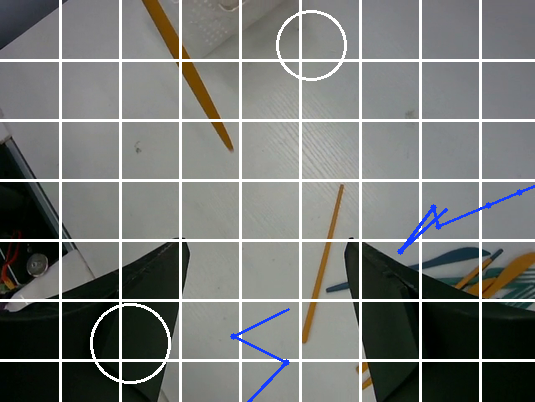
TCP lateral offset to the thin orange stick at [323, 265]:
Right: 0.067 meters.
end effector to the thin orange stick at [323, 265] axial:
0.112 meters.
